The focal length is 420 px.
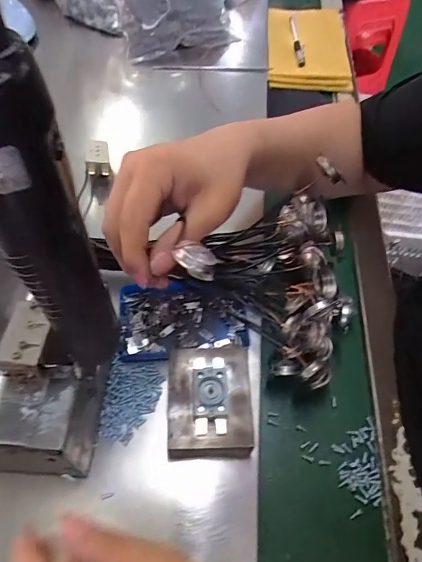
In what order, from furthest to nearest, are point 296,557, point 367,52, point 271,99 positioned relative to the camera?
point 367,52 > point 271,99 > point 296,557

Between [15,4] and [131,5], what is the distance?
0.577 ft

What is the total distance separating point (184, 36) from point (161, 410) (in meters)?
0.564

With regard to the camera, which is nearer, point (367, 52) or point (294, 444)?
point (294, 444)

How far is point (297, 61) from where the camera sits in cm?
67.0

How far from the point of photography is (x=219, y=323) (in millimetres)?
384

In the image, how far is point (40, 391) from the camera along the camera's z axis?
266 millimetres

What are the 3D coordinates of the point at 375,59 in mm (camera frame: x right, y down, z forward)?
(640, -862, 1637)

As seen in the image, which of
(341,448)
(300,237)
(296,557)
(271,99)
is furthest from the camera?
(271,99)

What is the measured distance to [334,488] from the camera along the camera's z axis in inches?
13.20

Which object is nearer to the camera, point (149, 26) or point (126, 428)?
point (126, 428)

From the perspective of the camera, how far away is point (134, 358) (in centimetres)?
36.1

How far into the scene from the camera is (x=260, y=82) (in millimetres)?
681

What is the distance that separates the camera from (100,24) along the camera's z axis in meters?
0.672

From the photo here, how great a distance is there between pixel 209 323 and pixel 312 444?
5.33 inches

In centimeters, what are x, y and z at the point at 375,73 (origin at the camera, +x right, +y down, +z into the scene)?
(66.0, -83.1, 168.6)

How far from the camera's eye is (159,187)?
0.263m

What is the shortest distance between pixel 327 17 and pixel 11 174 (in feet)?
2.727

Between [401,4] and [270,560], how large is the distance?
6.116 feet

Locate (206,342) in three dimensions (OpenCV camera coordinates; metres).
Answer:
(-0.004, 0.056, 0.376)

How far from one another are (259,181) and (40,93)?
26.5 cm

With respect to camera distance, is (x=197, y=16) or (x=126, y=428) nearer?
(x=126, y=428)

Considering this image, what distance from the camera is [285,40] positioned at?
0.705m
